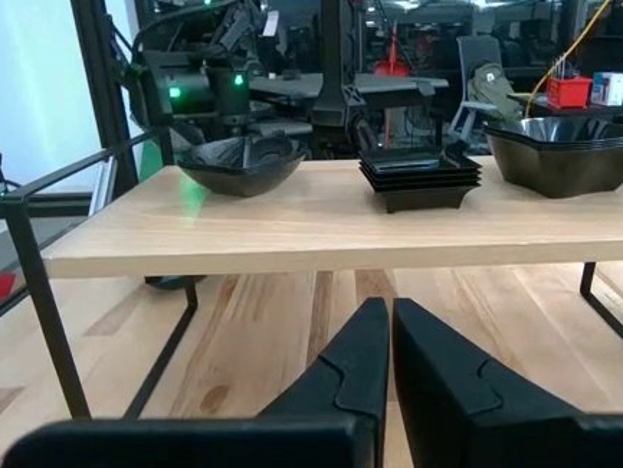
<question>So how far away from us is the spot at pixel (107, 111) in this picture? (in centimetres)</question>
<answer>72.1 cm</answer>
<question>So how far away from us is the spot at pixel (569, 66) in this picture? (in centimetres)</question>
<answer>336.7 cm</answer>
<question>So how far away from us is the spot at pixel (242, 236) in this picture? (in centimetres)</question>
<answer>25.5 cm</answer>
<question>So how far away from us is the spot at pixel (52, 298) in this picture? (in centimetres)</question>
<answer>24.0 cm</answer>
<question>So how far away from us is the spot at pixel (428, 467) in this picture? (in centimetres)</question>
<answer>7.3 cm</answer>
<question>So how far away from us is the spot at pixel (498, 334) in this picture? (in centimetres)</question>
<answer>40.4 cm</answer>
